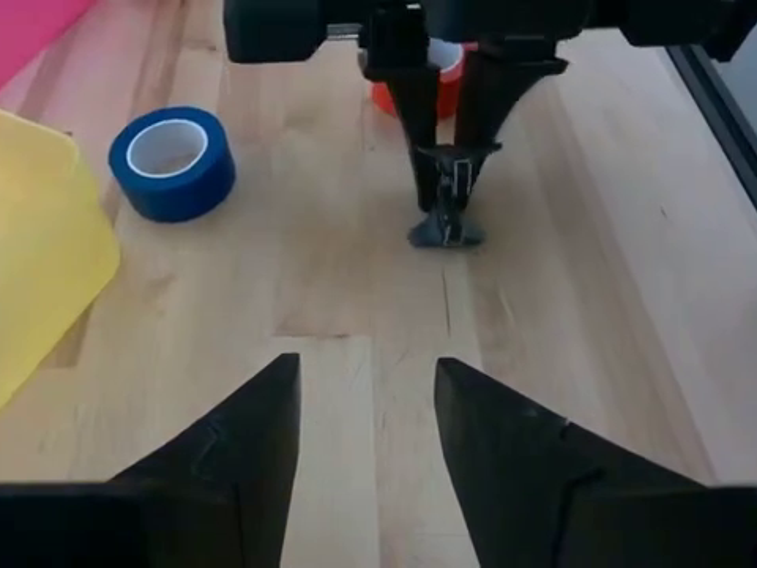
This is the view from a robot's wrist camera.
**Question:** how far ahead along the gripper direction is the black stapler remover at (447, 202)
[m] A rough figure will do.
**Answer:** approx. 0.14 metres

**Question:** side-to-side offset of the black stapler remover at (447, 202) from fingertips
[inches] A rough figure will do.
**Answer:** right 2 inches

